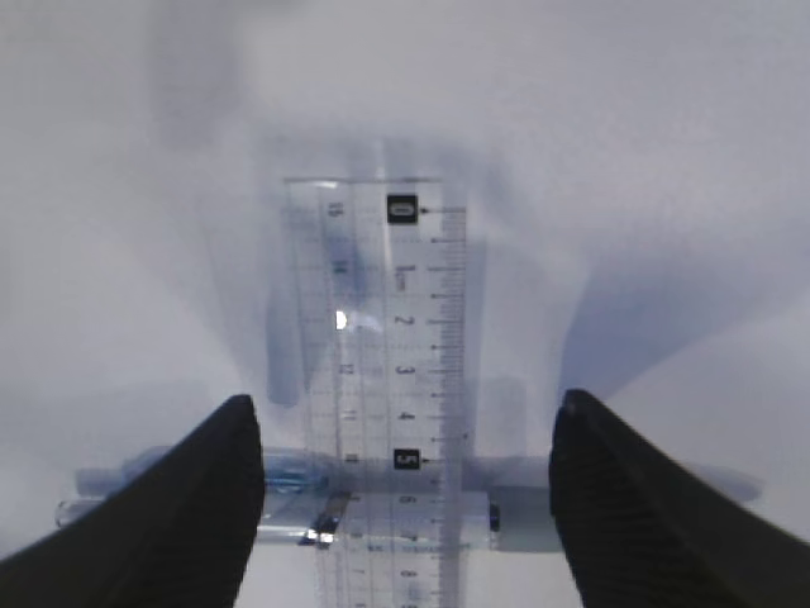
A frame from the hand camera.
The camera is separated from the ruler located at x=381, y=318 by 10.5 centimeters.
I need to move sideways to line up with the pen located at x=285, y=487, and the move is 2.5 centimeters left.
Getting the TCP in line with the ruler located at x=381, y=318 takes 0.3 centimeters left and 2.4 centimeters up.
Seen from the wrist camera, the pen located at x=285, y=487 sits off the gripper axis vertically, at 2.2 centimeters down.
